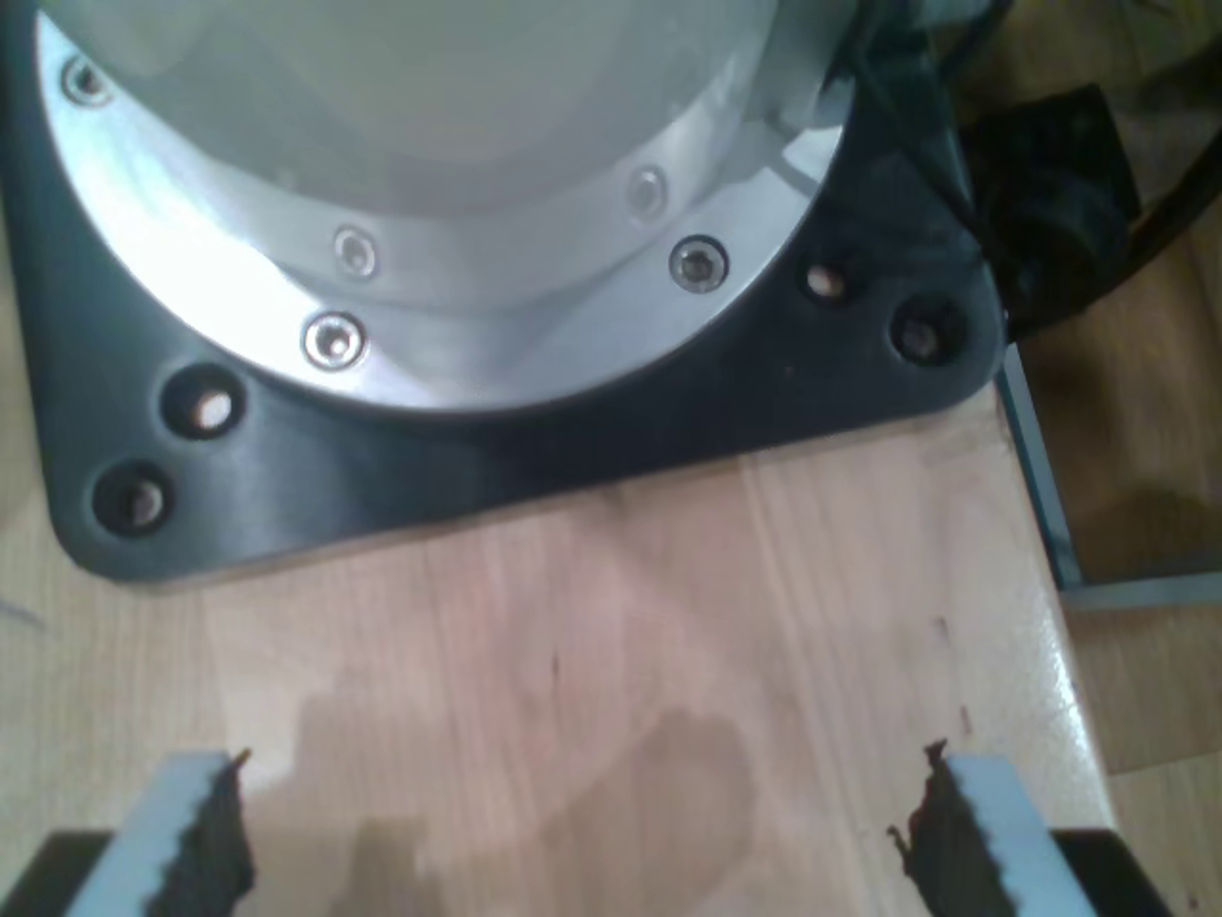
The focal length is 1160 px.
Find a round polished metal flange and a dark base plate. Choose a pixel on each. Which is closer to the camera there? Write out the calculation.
Round polished metal flange: at (472, 323), depth ≈ 14.2 cm
Dark base plate: at (312, 472), depth ≈ 18.0 cm
Compare the depths: 14.2 < 18.0
Answer: round polished metal flange
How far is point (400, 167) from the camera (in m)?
0.10
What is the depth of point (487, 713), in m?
0.18
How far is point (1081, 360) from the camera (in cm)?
92.4
